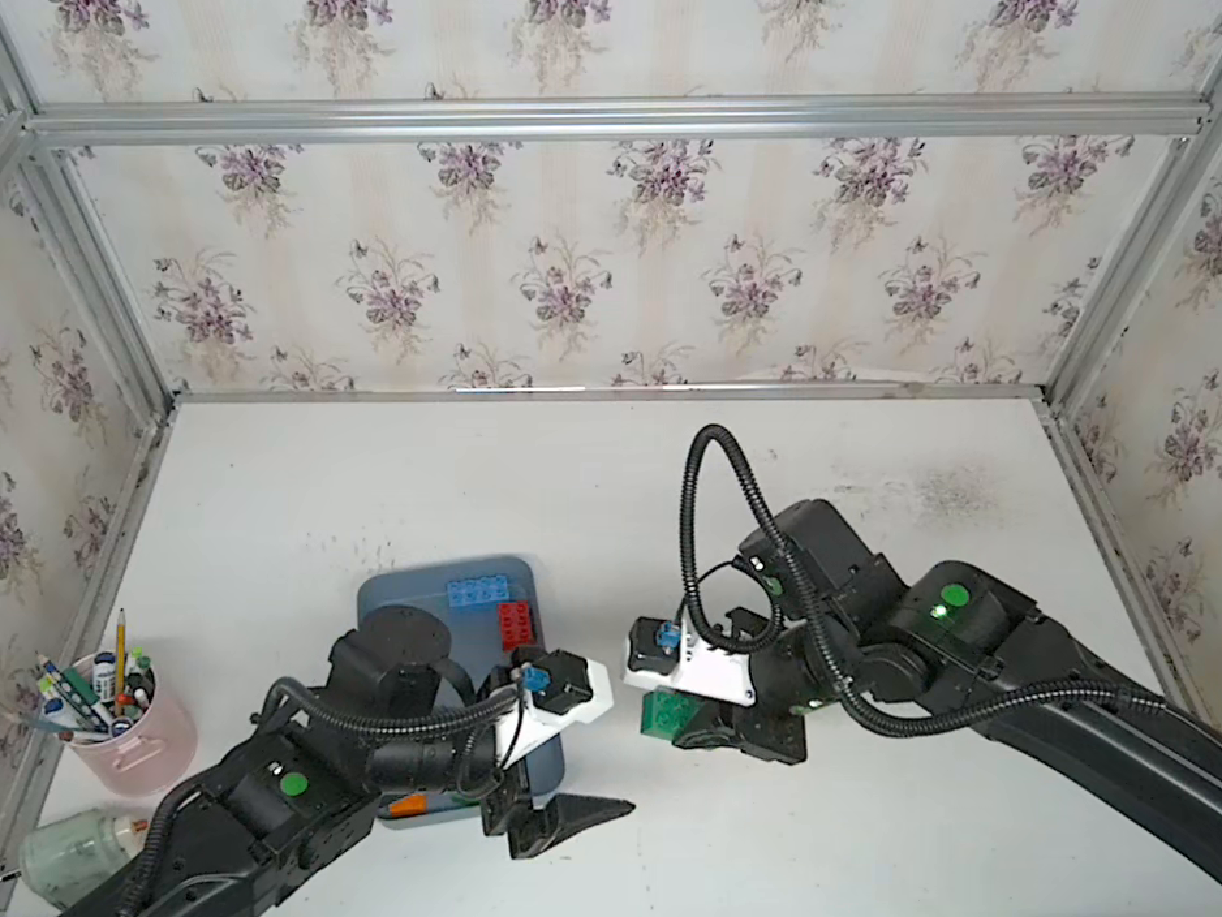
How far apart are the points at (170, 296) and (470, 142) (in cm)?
42.6
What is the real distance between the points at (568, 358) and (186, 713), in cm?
62.0
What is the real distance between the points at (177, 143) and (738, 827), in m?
0.90
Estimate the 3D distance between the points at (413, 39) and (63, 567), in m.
0.69
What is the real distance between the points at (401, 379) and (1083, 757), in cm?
95.0
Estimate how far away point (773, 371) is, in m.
1.28
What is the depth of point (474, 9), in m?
0.92
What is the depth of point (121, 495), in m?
1.19
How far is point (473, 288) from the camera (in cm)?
115.9
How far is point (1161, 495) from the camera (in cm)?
109.9
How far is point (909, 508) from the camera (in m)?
1.13
